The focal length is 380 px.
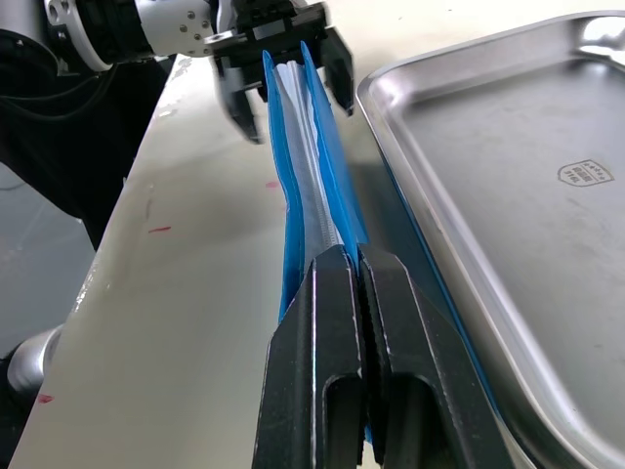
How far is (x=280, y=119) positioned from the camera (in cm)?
16.0

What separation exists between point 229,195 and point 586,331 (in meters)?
0.218

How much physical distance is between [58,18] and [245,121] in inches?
6.44

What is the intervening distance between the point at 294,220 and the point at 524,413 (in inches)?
3.52

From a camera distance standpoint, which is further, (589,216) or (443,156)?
(443,156)

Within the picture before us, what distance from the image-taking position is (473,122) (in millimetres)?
256

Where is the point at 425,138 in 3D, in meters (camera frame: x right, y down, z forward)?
(0.073, -0.062, 0.255)

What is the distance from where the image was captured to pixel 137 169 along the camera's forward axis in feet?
1.083

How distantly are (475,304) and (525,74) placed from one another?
0.226 meters

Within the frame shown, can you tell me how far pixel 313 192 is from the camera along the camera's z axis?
5.08 inches

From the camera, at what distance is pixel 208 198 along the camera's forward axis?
0.915ft

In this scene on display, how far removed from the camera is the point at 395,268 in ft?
0.249

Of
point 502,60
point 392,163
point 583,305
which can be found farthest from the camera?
point 502,60

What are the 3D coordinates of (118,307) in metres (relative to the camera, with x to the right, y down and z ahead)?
(-0.115, 0.045, 0.224)

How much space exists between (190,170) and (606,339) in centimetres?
28.2

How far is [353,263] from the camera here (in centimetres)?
8.4

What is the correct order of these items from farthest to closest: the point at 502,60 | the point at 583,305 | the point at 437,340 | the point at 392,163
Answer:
the point at 502,60 → the point at 392,163 → the point at 583,305 → the point at 437,340

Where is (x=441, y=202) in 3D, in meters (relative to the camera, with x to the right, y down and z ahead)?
(0.069, -0.015, 0.208)

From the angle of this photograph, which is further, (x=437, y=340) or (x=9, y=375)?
(x=9, y=375)

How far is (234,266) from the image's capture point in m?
0.223

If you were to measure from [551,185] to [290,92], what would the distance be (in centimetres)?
14.4

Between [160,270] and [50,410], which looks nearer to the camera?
[50,410]

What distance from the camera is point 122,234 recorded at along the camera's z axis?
0.273m
